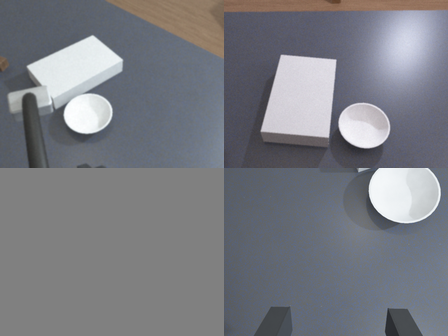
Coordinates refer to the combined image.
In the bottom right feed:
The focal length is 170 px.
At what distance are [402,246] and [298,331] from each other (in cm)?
21.2

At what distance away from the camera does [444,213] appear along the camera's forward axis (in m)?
0.29

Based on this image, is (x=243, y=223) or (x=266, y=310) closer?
(x=266, y=310)

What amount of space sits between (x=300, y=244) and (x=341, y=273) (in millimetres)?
86

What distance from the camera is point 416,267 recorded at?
0.901 feet

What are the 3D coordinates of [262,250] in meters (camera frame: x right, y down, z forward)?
(-0.126, -0.003, 0.296)

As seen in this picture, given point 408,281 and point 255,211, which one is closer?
point 408,281

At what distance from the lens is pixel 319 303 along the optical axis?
27.2 cm

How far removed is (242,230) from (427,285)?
0.32 metres

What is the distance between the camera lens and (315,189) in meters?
0.32

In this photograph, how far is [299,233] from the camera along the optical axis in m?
0.30

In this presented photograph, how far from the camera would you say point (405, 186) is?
301 mm

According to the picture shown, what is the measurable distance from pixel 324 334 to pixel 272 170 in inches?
11.98

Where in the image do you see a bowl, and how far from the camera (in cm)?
[404, 193], 29.8 cm

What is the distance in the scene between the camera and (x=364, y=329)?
260 millimetres

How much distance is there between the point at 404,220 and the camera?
270 mm

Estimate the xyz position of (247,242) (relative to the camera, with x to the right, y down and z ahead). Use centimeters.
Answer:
(-15.4, -1.7, 30.1)

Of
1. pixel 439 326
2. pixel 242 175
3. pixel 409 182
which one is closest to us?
pixel 439 326
